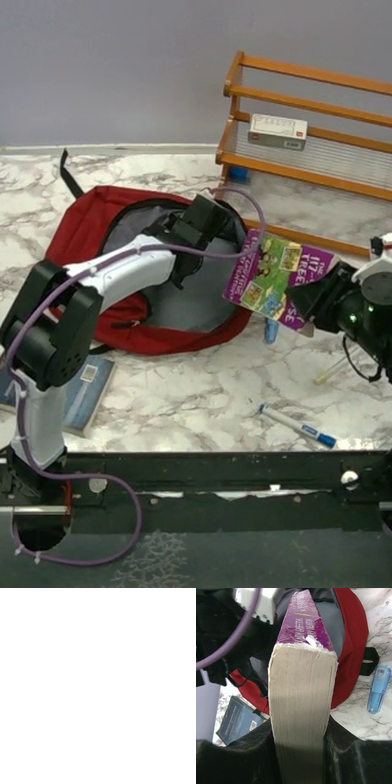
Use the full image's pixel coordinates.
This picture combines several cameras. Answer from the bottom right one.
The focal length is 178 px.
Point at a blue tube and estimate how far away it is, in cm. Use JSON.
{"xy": [378, 688], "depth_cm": 30.7}
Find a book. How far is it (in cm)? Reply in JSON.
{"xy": [301, 682], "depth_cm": 6.7}
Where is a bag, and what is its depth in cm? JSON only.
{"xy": [351, 637], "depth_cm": 32.0}
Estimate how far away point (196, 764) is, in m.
0.033
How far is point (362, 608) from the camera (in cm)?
35.6
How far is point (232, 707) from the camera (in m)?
0.600
